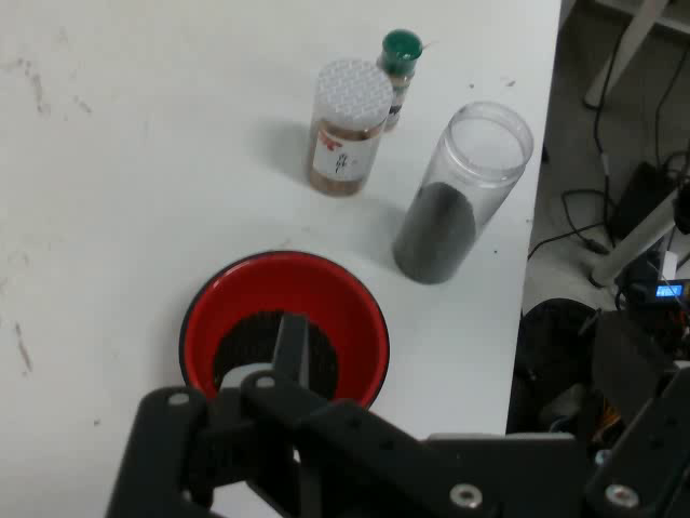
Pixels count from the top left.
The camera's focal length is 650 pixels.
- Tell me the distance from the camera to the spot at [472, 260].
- 61.3 cm
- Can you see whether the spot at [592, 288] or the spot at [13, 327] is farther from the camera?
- The spot at [592, 288]
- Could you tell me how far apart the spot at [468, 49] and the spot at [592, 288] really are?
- 68.8 cm
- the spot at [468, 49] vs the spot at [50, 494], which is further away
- The spot at [468, 49]
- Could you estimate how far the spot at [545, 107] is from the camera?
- 71.5 cm
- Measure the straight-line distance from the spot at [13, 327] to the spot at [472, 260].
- 39.6 cm
